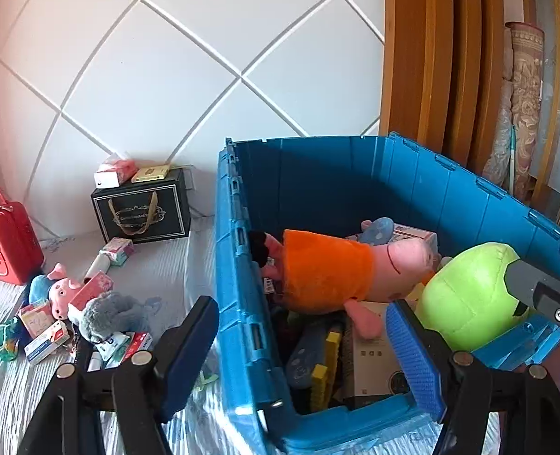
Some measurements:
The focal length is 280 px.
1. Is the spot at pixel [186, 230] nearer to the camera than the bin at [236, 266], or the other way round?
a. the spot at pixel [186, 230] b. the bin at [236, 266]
b.
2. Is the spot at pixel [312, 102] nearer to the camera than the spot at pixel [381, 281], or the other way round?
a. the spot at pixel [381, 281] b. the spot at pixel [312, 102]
a.
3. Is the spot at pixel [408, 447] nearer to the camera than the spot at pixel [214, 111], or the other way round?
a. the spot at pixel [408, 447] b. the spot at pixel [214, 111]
a.
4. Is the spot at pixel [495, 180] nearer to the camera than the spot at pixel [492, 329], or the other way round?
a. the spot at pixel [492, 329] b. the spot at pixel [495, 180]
a.
